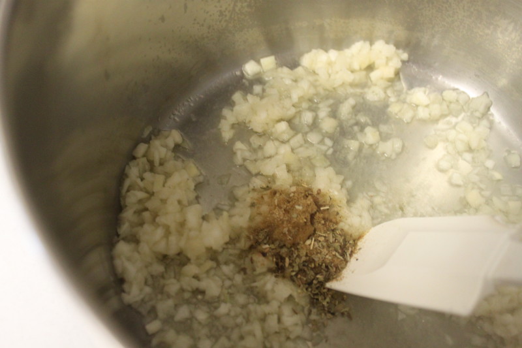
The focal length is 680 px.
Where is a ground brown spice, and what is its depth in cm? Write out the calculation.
Pixel: (303, 241)
Endpoints: (271, 189), (347, 314)
Size in pixels = sqrt((347 - 271)^2 + (314 - 189)^2) = 146 px
Physical size: about 5.8 cm
Depth = focal length * physical size / size in pixels = 680 * 5.8 / 146 = 27.0 cm
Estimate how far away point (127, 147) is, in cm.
29.5
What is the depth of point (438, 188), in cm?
29.5
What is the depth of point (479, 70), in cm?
32.0
